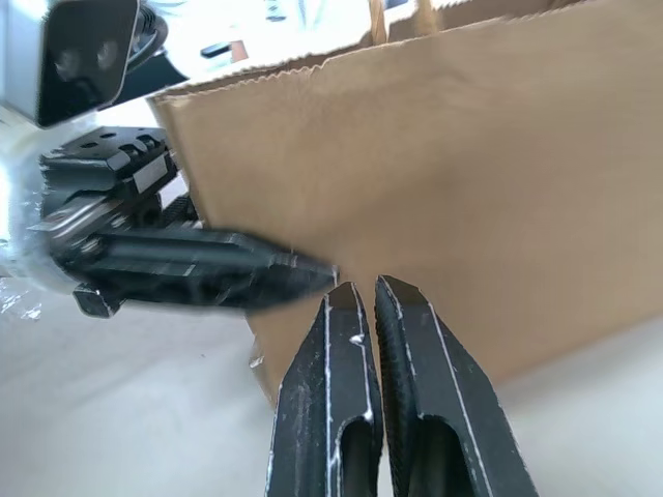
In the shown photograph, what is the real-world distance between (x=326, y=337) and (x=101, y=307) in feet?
0.314

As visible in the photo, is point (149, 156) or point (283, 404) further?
point (149, 156)

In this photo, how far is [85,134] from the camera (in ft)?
0.480

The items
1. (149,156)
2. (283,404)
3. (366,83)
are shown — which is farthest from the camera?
(149,156)

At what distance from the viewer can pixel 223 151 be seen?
4.23 inches

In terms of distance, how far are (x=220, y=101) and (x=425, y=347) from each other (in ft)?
0.252

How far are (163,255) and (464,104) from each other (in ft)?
0.321

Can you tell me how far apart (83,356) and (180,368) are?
0.065 m

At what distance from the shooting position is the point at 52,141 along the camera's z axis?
0.135 meters

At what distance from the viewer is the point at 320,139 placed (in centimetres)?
10.8

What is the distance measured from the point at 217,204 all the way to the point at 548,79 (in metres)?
0.099

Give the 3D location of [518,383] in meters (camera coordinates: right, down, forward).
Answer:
(0.074, 0.052, 0.156)

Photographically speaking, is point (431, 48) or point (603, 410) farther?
point (603, 410)

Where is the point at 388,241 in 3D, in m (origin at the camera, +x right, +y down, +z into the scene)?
(0.018, -0.002, 0.119)

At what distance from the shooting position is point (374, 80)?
10.5 cm

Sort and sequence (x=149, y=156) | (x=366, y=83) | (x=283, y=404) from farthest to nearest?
1. (x=149, y=156)
2. (x=366, y=83)
3. (x=283, y=404)

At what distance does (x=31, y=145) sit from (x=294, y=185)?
9.2cm

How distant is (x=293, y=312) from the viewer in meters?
0.126

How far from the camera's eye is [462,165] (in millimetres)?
116

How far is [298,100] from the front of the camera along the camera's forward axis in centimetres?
10.4

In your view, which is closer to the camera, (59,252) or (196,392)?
(59,252)

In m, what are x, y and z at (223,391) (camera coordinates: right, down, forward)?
(-0.047, 0.066, 0.187)

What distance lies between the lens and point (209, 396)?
18.8 cm
